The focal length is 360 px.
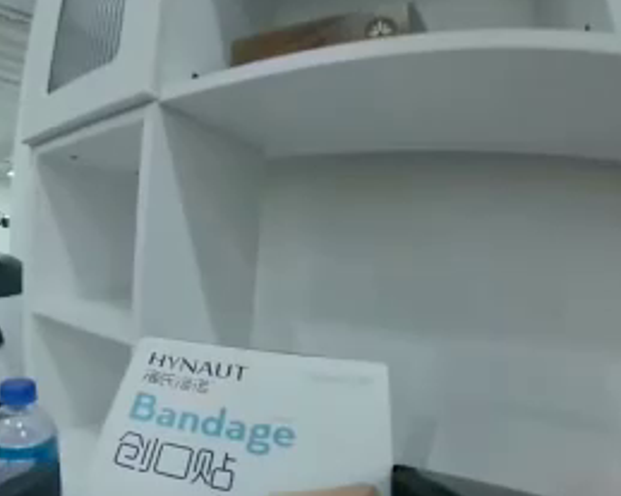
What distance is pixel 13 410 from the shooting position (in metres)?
0.204

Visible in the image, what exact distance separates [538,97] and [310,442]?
0.339 m

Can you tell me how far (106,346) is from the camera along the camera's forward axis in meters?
0.558

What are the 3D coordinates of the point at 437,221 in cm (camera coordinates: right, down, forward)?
(17.7, -3.7, 50.8)

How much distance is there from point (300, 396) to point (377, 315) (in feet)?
1.500

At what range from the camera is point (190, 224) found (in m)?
0.389

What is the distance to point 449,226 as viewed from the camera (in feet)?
1.647

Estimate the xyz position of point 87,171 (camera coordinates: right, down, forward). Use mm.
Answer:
(-363, -136, 519)

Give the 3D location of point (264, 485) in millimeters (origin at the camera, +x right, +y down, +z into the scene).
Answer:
(-9, 57, 76)

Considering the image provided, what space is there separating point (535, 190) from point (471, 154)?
0.317 feet

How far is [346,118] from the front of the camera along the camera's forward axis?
39.1 cm

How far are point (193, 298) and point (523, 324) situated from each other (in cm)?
42.4

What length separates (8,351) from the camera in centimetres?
73.9

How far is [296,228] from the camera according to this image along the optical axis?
23.35 inches

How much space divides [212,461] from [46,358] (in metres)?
0.555

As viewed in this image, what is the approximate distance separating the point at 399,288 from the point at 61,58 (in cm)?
58.7

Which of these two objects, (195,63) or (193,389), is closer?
(193,389)

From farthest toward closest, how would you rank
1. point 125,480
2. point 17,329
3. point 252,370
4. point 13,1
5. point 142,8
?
point 13,1, point 17,329, point 142,8, point 252,370, point 125,480

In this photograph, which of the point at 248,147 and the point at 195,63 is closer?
the point at 195,63

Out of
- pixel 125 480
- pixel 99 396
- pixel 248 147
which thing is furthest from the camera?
pixel 99 396

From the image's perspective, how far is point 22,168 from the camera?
117.9cm

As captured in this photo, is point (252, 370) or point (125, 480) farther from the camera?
point (252, 370)

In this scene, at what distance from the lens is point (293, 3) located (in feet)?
1.799
